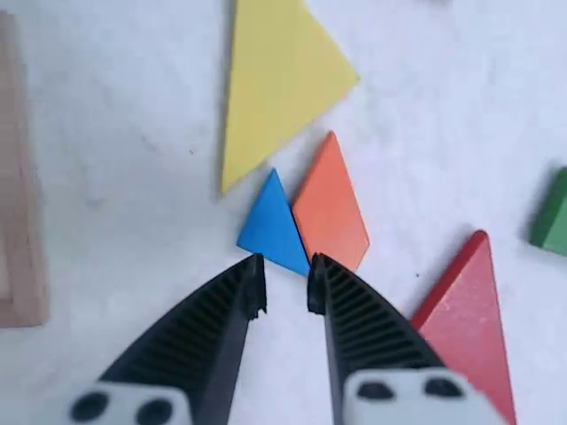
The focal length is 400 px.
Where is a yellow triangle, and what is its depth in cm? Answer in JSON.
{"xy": [275, 84], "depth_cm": 14.4}
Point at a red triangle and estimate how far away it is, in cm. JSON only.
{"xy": [469, 320], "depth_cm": 15.6}
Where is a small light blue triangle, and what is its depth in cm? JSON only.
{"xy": [273, 228], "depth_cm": 15.2}
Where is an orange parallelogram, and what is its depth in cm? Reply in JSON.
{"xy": [330, 208], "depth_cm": 15.1}
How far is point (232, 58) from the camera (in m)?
0.149
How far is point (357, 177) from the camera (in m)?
0.155
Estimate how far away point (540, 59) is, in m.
0.149
